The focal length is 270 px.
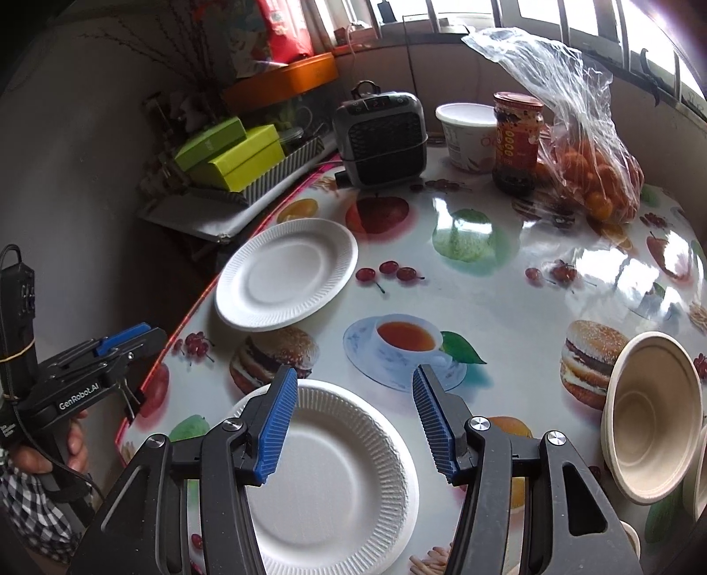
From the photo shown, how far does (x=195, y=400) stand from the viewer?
243 millimetres

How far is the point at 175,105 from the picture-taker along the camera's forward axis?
1.988 feet

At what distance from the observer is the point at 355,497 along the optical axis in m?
0.160

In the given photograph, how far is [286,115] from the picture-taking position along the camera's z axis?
1.653ft

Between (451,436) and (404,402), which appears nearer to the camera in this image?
(451,436)

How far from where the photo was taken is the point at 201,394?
0.247 metres

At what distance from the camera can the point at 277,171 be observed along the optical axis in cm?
47.0

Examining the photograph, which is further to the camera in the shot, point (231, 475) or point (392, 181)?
point (392, 181)

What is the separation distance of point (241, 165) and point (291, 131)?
15.6 cm

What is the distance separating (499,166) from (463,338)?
0.247 metres

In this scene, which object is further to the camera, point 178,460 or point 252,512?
point 252,512

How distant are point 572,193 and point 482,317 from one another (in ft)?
0.758

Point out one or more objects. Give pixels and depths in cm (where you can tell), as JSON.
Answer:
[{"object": "table", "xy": [508, 274], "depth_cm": 23.6}, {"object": "small grey heater", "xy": [380, 133], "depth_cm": 29.0}, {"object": "dark jar", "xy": [517, 142], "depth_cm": 24.2}, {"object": "beige bowl", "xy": [654, 420]}, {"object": "white tub", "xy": [469, 133], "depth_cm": 29.7}]

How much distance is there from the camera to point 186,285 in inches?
41.16

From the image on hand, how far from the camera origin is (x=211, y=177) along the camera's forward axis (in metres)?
0.458

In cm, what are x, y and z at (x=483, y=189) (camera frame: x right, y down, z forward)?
(17.9, -15.3, 32.2)

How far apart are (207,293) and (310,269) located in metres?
0.160

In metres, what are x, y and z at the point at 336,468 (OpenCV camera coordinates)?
(-0.012, 0.125, 0.176)
